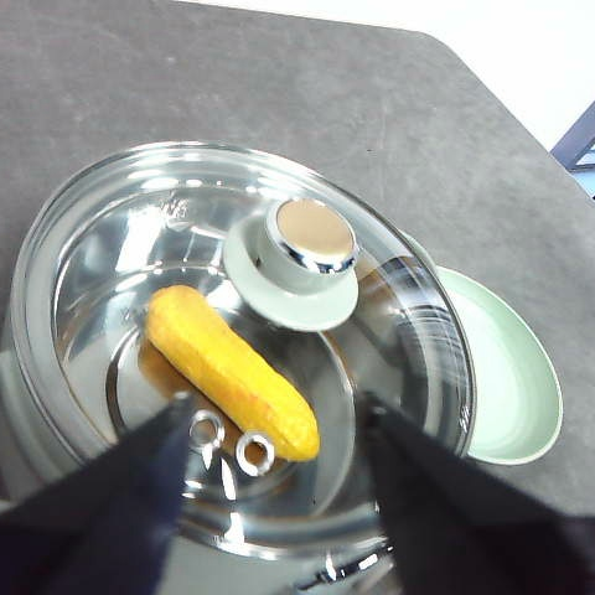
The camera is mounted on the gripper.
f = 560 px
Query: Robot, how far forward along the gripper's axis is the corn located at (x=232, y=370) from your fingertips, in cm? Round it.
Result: 18
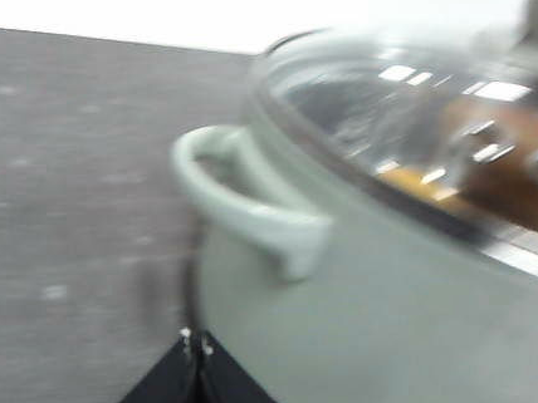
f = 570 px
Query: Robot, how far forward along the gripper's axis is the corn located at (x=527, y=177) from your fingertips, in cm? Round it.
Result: 6
